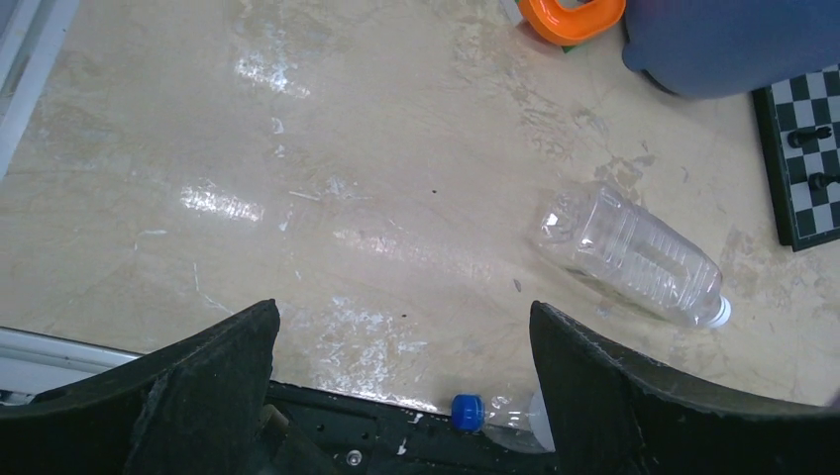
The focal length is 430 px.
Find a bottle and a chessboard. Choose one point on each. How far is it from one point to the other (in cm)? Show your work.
Bottle: at (604, 239), depth: about 38.5 cm
Chessboard: at (797, 104), depth: about 56.3 cm
Gap in the image plane: about 38.1 cm
Depth gap = 56.3 - 38.5 = 17.8 cm
Total distance = sqrt(gap in the image plane^2 + depth gap^2) = sqrt(38.1^2 + 17.8^2) = 42.1 cm
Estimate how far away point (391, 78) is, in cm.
40.5
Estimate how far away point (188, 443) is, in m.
0.09
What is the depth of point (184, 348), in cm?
9.8
